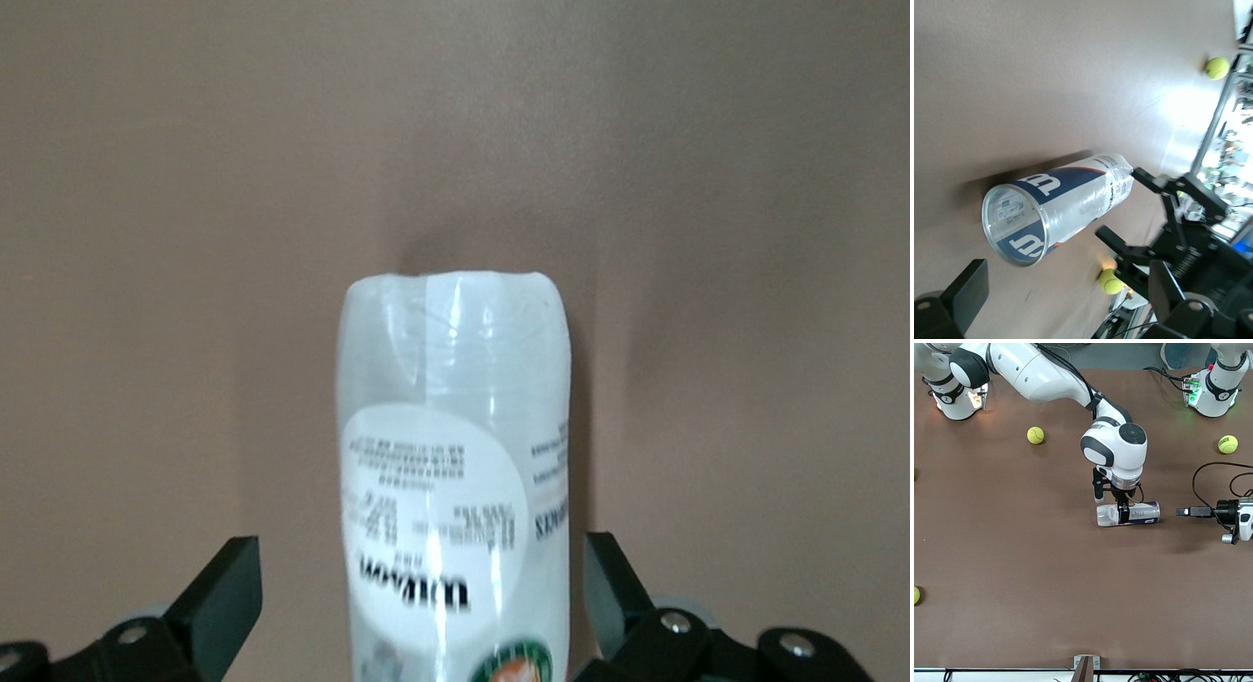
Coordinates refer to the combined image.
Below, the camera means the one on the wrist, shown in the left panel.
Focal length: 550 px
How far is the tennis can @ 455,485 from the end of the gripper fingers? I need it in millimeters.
24 millimeters.
